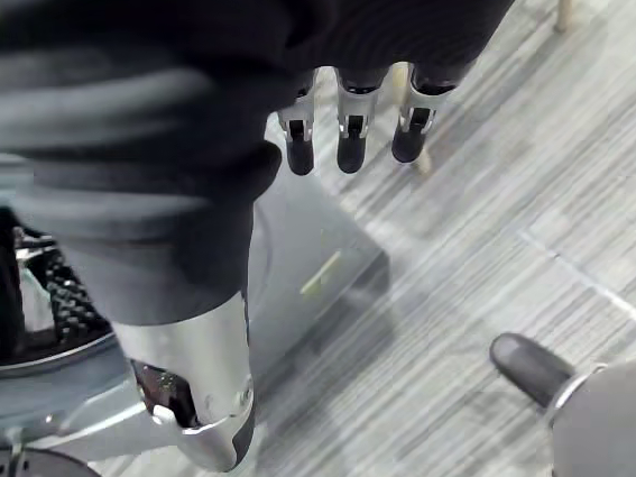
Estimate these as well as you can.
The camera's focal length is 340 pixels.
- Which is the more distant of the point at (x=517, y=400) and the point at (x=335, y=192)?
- the point at (x=335, y=192)
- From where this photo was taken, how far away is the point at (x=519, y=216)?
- 58.9 cm
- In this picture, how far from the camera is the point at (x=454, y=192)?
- 65.2 cm
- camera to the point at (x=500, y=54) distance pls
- 69.7 cm
